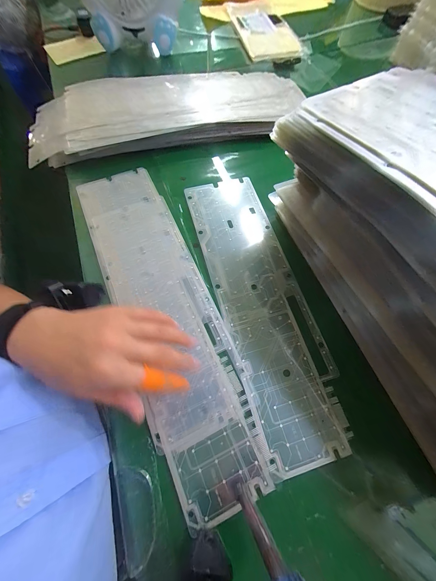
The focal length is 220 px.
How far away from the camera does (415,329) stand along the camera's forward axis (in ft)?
0.67

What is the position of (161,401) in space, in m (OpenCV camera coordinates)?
(-0.066, 0.128, 0.252)

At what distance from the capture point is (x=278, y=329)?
289 mm

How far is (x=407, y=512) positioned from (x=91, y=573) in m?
0.79

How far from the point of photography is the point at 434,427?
232mm

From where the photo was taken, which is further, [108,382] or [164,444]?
[164,444]

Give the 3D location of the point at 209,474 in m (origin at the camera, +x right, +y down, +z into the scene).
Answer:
(-0.009, 0.193, 0.229)

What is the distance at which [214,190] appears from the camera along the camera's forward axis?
382 mm

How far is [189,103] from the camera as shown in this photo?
16.06 inches

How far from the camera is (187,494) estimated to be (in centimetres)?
22.3

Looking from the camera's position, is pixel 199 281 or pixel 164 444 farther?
pixel 199 281

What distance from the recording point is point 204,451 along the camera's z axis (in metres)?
0.24

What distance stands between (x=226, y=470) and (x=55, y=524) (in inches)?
5.83

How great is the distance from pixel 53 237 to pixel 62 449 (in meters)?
2.04

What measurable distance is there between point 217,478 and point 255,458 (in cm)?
4.5

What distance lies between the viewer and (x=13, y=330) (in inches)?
7.63

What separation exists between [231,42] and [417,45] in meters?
0.47

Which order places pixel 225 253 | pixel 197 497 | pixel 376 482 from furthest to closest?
pixel 376 482
pixel 225 253
pixel 197 497

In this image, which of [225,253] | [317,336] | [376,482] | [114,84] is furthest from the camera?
[376,482]

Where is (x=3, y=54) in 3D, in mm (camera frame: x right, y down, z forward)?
(-960, -1053, 977)

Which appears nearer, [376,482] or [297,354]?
[297,354]

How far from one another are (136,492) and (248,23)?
1116 mm

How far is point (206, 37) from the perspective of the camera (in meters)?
0.60
